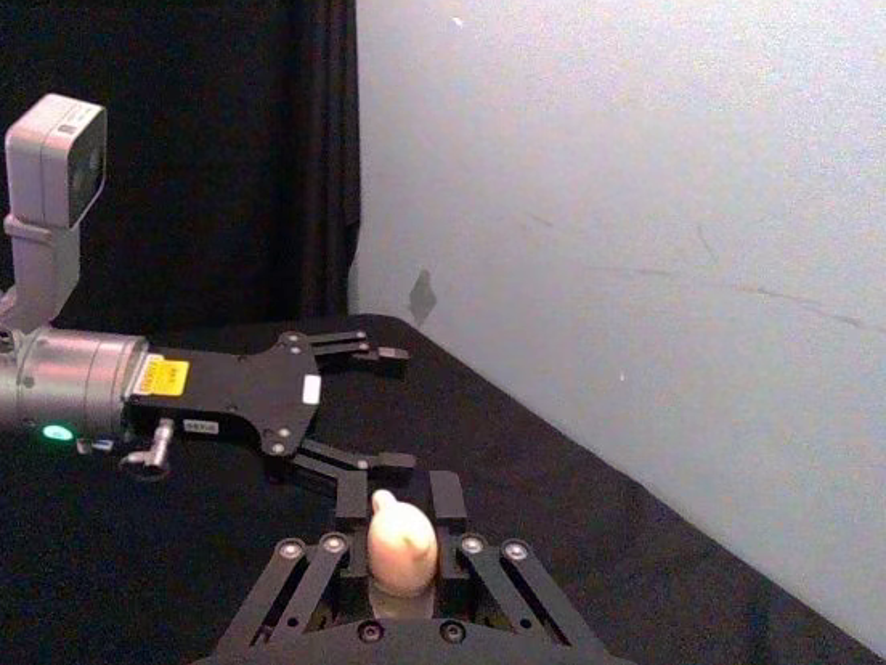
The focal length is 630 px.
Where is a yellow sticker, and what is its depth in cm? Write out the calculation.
Location: (164, 378)
Edge pixels: (141, 373), (185, 383)
Size in pixels = √((185 - 141)² + (383 - 373)²) = 45 px
Actual size ≈ 2.4 cm
Depth = focal length · actual size / size in pixels = 630 · 2.4 / 45 = 33.6 cm
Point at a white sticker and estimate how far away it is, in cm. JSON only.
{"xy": [313, 383], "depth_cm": 34.3}
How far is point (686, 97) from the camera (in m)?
0.436
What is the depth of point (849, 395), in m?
0.356
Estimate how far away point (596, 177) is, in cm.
52.0
